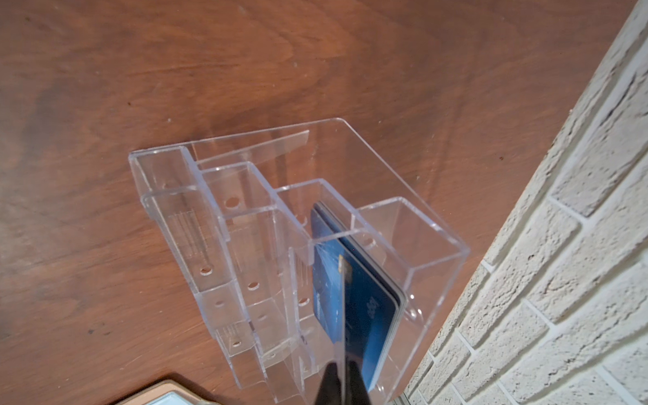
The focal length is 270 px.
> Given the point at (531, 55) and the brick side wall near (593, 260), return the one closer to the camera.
The point at (531, 55), it seems.
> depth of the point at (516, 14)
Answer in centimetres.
It's 16.9cm away.
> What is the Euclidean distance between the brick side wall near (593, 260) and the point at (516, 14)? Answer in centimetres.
I get 25.3cm.
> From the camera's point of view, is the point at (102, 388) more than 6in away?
yes
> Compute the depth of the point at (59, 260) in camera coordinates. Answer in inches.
It's 5.8in away.
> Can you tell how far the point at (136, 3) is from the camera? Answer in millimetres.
The camera is 105mm from the point at (136, 3).
